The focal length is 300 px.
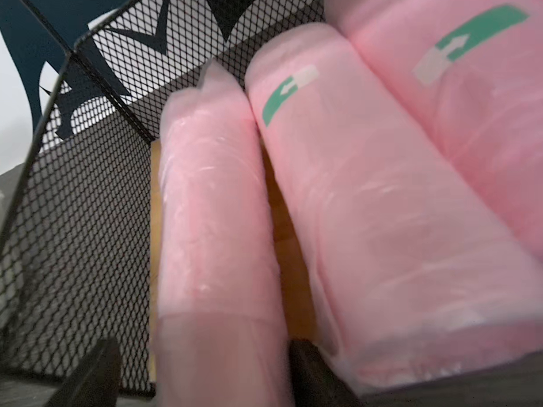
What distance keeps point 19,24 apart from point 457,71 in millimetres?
346

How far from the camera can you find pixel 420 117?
11.2cm

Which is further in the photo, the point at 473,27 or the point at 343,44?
the point at 343,44

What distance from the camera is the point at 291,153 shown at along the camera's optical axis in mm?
110

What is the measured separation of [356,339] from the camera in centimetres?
7.8

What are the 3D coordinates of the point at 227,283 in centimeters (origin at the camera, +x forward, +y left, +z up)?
(8.6, 1.3, -2.1)

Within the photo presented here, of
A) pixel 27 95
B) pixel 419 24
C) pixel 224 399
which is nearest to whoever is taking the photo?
pixel 224 399

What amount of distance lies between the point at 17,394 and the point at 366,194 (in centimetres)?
22.5

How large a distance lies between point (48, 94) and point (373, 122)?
1.148 feet

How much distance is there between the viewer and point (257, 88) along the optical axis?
0.137 meters

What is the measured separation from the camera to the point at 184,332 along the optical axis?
79mm

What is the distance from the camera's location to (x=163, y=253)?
9.8 centimetres

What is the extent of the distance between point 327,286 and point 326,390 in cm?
2.3

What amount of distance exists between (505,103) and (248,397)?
98 millimetres

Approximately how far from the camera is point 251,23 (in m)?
0.282

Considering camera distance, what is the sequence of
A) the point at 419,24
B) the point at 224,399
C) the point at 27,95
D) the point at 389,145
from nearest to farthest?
the point at 224,399 < the point at 389,145 < the point at 419,24 < the point at 27,95

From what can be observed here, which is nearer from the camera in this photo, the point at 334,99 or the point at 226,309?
the point at 226,309

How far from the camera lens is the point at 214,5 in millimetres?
266

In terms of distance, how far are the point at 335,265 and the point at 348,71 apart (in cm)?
7.0

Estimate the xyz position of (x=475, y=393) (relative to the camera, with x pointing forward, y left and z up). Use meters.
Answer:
(0.114, -0.062, -0.056)

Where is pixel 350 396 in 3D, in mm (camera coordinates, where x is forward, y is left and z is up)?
(79, -17, -43)

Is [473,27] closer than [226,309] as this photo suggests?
No

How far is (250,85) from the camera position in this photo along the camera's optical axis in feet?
0.464
